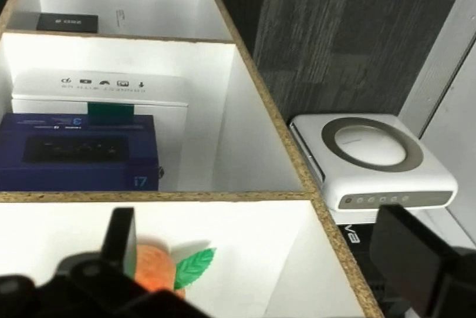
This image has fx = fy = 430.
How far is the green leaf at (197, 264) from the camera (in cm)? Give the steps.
Actual size ≈ 3.4 cm
Edge pixels: (175, 278), (214, 255)
Apparent size = √((214 - 175)² + (278 - 255)²) = 45 px
Depth = focal length × actual size / apparent size = 430 × 3.4 / 45 = 32.5 cm
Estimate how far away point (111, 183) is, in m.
0.409
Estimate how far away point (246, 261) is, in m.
0.338
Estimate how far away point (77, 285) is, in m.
0.105
